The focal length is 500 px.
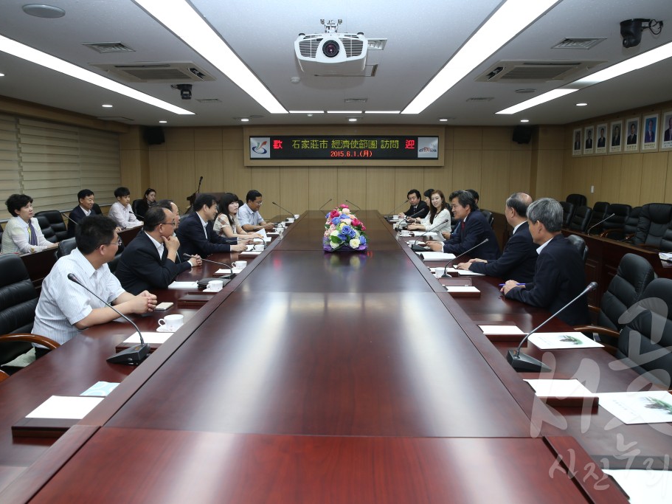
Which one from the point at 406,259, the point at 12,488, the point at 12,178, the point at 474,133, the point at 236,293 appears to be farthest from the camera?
the point at 474,133

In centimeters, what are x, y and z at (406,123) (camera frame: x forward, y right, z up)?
(916, 128, 232)

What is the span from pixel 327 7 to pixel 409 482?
2.81 meters

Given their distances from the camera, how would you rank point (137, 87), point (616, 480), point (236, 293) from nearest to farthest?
point (616, 480) < point (236, 293) < point (137, 87)

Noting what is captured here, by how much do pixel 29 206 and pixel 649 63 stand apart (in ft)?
19.3

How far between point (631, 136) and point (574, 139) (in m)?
1.83

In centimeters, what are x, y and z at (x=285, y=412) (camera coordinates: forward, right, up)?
(115, -12, -37)

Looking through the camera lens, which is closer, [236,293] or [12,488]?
[12,488]

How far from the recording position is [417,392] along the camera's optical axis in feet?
4.13

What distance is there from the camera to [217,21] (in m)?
3.26

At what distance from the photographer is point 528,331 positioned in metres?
2.14

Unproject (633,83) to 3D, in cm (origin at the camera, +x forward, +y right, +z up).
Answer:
(519, 302, 171)

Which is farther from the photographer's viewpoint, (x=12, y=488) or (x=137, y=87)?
(x=137, y=87)

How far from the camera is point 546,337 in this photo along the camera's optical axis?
202cm

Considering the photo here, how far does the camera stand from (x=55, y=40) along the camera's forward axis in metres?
3.59

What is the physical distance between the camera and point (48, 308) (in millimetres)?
2252

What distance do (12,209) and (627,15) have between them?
17.8ft

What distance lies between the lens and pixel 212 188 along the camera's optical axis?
981 cm

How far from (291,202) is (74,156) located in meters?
3.86

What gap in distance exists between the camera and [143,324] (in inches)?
85.5

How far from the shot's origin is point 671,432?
1297 mm

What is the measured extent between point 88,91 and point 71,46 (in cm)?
198
